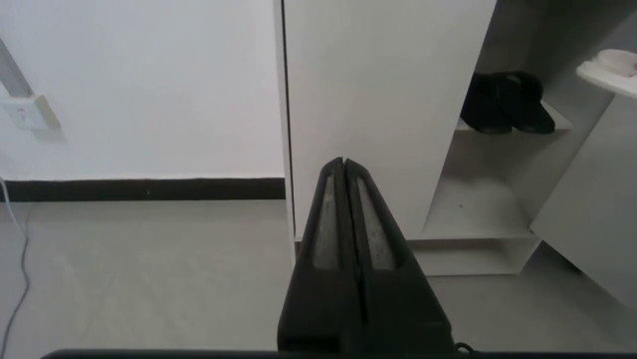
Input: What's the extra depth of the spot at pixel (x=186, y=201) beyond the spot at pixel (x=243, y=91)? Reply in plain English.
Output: About 176 mm.
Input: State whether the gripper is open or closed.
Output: The gripper is closed.
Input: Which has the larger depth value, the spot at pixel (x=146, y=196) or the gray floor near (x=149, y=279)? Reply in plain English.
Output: Probably the spot at pixel (x=146, y=196).
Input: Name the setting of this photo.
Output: An indoor room
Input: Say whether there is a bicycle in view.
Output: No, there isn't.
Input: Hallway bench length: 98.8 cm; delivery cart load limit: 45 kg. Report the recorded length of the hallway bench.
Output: The hallway bench's recorded length is 98.8 cm.
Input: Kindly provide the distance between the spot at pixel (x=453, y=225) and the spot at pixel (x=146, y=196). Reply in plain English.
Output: Somewhere around 752 mm.
